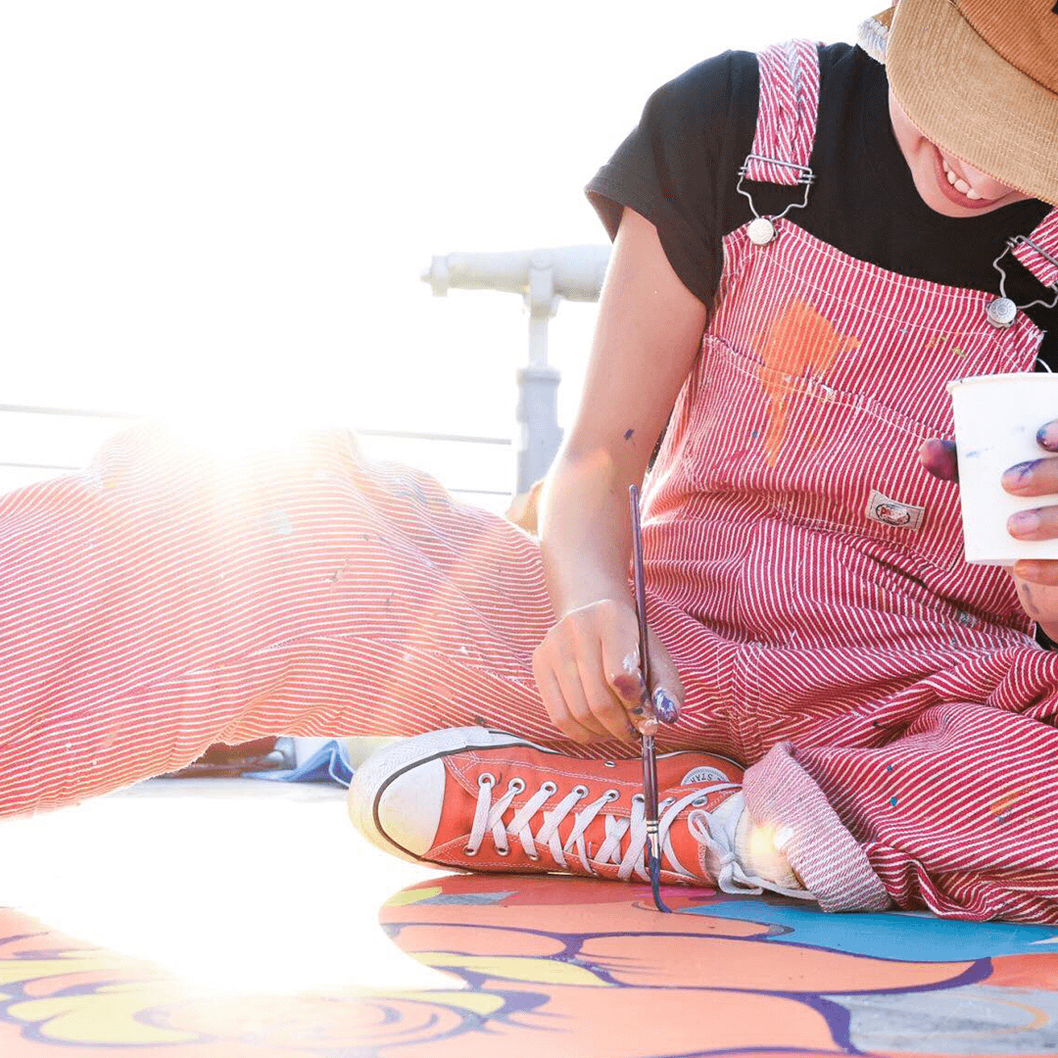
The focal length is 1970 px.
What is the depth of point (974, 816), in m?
1.061
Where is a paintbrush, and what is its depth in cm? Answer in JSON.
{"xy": [647, 712], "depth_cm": 106.1}
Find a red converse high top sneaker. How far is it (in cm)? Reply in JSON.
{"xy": [539, 806], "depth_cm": 117.4}
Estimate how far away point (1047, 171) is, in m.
0.964
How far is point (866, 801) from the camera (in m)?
1.097
